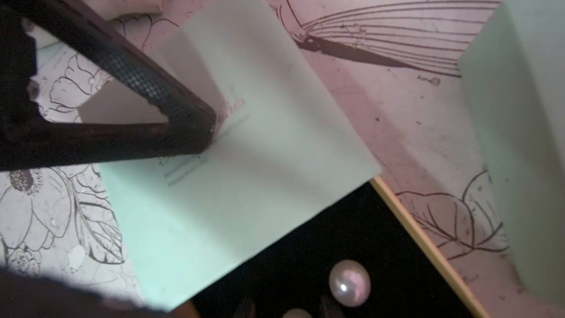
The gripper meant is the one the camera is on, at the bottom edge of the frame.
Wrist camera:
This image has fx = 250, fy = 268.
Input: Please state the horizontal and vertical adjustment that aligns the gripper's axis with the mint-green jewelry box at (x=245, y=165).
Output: Left: 1.6 centimeters, up: 4.8 centimeters.
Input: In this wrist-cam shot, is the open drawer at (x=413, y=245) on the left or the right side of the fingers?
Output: Right.
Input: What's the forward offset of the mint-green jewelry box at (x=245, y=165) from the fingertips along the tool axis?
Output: Around 1.9 centimeters.
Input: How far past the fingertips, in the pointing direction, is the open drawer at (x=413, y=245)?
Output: Around 0.6 centimeters.
